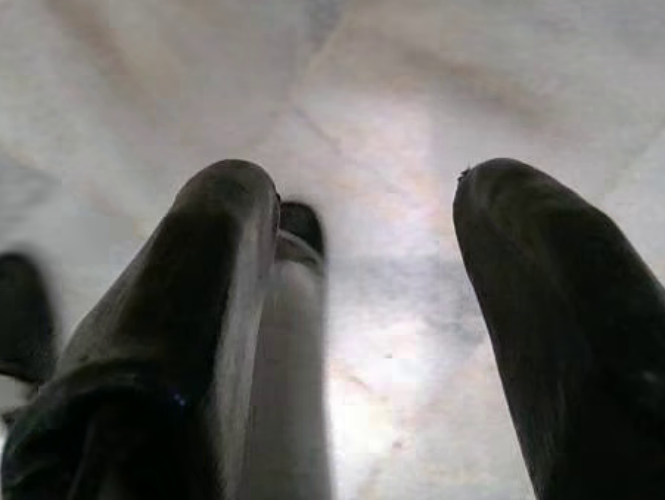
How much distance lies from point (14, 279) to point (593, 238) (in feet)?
2.087

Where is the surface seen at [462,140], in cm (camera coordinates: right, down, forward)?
(12.9, -10.9, 58.9)

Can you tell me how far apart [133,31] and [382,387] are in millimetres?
435

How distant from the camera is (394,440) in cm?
63.7

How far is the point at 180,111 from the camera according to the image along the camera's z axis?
0.584 m

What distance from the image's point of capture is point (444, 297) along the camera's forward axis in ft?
2.009

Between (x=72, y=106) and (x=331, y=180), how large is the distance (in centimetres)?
26.2

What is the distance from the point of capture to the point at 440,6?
1.865ft

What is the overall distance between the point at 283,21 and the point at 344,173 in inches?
6.22

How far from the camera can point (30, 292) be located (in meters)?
0.603

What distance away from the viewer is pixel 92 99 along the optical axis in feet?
1.906

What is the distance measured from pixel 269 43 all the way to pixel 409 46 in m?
0.137

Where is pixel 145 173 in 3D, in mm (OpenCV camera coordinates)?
(-186, -77, 593)

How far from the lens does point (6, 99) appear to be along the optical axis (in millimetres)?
580

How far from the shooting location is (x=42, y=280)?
60.9cm

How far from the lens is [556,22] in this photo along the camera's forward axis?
0.571m

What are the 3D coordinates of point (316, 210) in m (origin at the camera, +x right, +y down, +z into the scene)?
(-0.016, -0.041, 0.602)

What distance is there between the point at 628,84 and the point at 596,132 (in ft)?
0.183
